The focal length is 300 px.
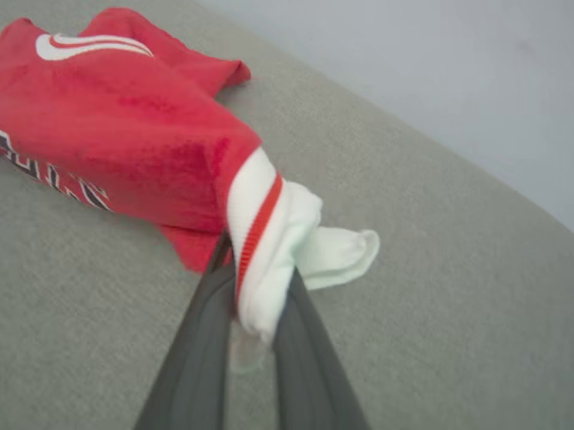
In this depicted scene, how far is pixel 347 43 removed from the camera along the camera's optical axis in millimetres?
482

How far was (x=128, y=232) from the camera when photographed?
17.7cm

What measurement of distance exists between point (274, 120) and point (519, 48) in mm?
359

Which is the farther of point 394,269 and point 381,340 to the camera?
point 394,269

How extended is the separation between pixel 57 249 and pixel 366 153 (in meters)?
0.262

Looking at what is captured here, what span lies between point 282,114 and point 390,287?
6.97 inches

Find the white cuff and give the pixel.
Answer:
(266, 257)

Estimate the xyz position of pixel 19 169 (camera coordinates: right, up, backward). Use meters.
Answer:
(-0.182, 0.031, -0.173)

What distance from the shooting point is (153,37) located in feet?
0.787

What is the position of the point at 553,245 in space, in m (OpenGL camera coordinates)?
(0.266, -0.030, -0.317)

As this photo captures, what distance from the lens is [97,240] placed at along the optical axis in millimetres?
169

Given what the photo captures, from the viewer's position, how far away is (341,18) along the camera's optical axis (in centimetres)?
46.1

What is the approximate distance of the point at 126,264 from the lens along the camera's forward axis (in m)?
0.168

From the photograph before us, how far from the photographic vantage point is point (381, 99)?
1.706 feet

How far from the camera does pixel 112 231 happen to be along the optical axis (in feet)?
0.573

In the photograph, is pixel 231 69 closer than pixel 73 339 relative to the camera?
No

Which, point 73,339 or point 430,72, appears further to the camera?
point 430,72

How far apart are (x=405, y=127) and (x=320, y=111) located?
0.105 metres
